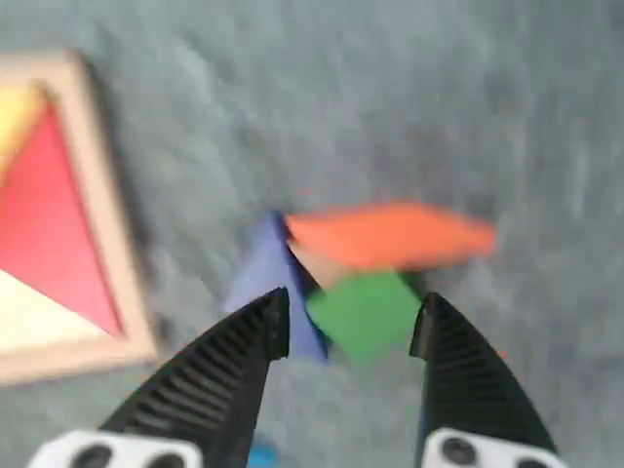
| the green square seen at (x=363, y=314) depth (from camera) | 16.6 centimetres |
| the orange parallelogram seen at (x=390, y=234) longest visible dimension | 7.2 centimetres |
